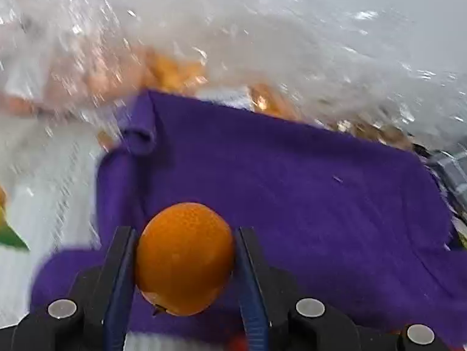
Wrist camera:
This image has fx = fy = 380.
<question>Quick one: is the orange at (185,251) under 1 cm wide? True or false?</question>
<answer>False.</answer>
